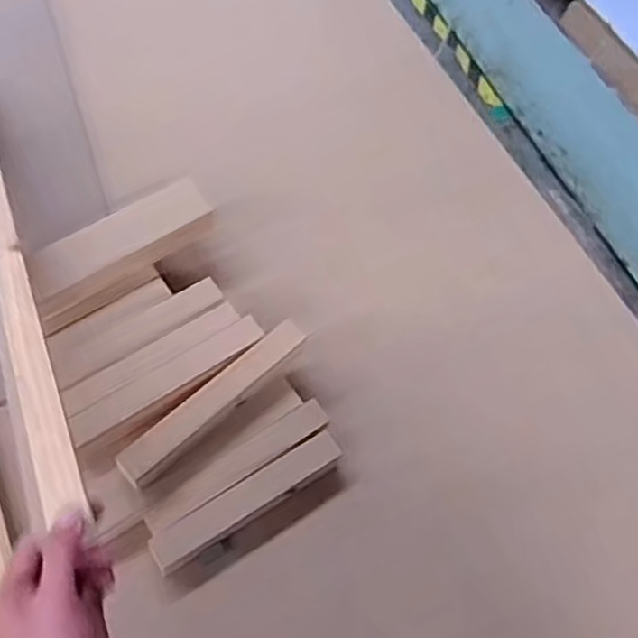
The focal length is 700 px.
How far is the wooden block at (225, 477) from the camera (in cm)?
71.0
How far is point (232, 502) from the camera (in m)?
0.692
